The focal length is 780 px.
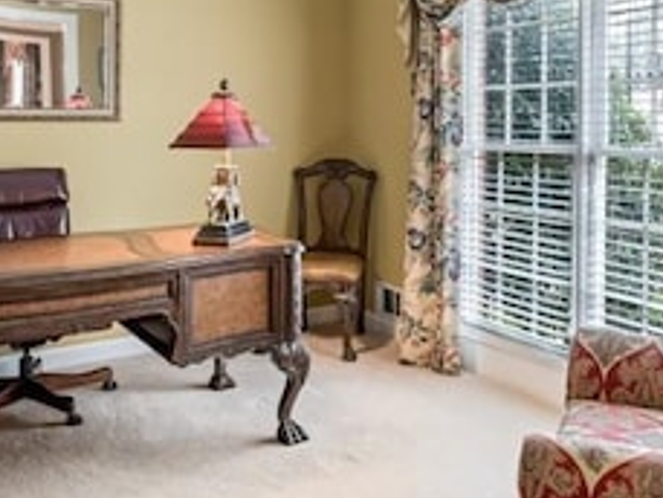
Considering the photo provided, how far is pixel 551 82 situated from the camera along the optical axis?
11.3ft

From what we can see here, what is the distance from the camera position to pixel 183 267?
9.53ft

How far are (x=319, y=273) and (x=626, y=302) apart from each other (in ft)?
5.24

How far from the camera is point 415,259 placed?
13.4ft

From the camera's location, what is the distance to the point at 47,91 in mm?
3988

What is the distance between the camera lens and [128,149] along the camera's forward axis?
13.9 ft

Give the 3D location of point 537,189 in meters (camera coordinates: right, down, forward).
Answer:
(0.99, -0.29, 3.62)

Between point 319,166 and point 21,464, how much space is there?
2.26 m

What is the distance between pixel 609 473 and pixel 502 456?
61.2 inches

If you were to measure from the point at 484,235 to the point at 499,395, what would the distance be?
79 centimetres

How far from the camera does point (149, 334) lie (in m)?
3.12

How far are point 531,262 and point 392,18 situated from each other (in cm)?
164

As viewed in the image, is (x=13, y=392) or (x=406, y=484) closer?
(x=406, y=484)

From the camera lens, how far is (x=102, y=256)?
2.96 m

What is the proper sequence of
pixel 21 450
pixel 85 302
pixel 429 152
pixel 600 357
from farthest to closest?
pixel 429 152 → pixel 21 450 → pixel 85 302 → pixel 600 357

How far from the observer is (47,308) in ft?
8.89

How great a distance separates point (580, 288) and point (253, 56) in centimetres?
229

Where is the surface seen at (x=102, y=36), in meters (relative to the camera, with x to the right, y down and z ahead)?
(-1.16, -1.12, 4.07)

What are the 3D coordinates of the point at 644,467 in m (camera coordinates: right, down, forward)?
(0.61, 0.41, 1.54)

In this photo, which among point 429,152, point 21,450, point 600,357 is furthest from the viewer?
point 429,152

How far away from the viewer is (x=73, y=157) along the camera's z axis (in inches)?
162

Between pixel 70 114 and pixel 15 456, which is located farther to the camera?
pixel 70 114
